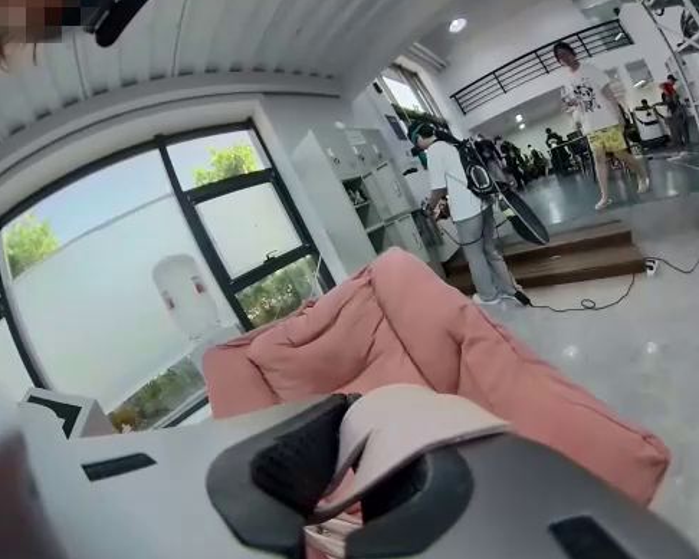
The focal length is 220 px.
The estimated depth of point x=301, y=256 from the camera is 2.1 m.
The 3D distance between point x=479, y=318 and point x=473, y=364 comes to 0.1 m.
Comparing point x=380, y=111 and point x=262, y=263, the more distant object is point x=380, y=111.
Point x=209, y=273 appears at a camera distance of 1.6 m.
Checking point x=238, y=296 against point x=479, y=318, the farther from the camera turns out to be point x=238, y=296.
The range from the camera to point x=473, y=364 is 0.4 m.
